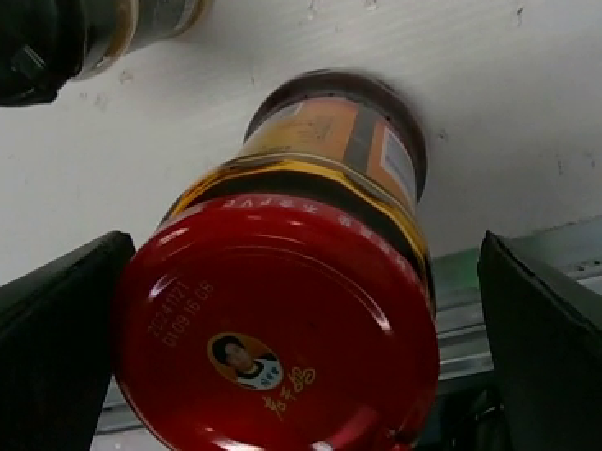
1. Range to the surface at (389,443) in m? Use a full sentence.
From the viewpoint of this photo, the surface at (389,443) is 0.127 m away.
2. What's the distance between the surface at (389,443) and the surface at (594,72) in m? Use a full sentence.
The surface at (594,72) lies at a distance from the surface at (389,443) of about 0.161 m.
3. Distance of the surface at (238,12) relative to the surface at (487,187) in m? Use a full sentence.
The vector from the surface at (487,187) to the surface at (238,12) has a length of 0.116 m.
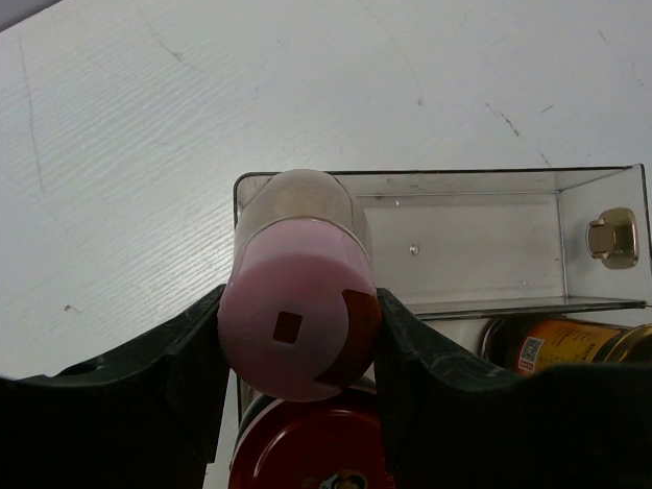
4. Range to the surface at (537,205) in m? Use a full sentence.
From the viewpoint of this photo, the surface at (537,205) is 0.292 m away.
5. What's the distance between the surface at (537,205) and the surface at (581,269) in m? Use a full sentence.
The surface at (581,269) lies at a distance from the surface at (537,205) of about 0.052 m.
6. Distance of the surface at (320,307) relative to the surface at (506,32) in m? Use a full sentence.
The vector from the surface at (506,32) to the surface at (320,307) has a length of 0.288 m.
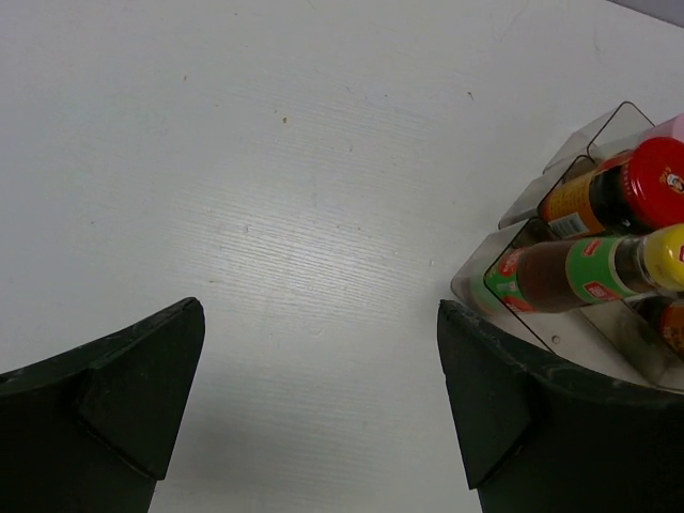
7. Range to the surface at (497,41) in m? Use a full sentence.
From the viewpoint of this photo, the surface at (497,41) is 0.433 m away.
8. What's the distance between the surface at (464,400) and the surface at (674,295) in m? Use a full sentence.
The surface at (674,295) lies at a distance from the surface at (464,400) of about 0.370 m.
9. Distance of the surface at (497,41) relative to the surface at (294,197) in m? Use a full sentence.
The vector from the surface at (294,197) to the surface at (497,41) has a length of 0.277 m.
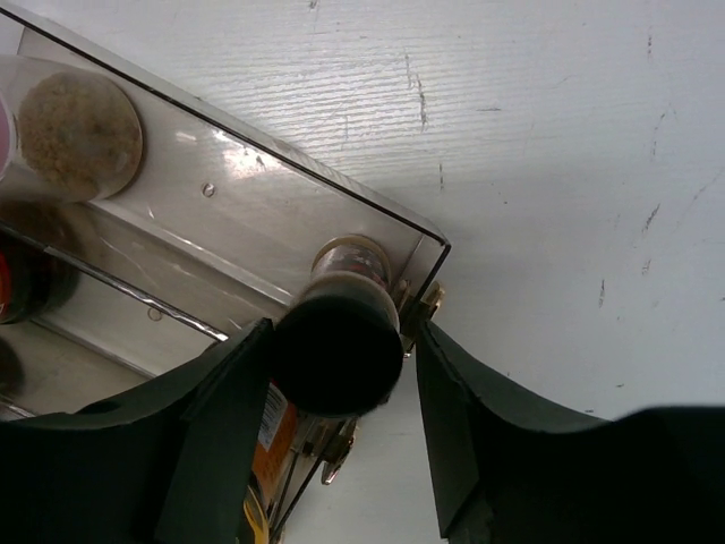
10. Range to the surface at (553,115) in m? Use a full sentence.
From the viewpoint of this photo, the surface at (553,115) is 0.210 m away.
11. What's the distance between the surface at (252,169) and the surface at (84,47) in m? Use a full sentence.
The surface at (84,47) lies at a distance from the surface at (252,169) of about 0.099 m.
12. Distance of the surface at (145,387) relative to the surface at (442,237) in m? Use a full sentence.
The vector from the surface at (442,237) to the surface at (145,387) has a length of 0.170 m.
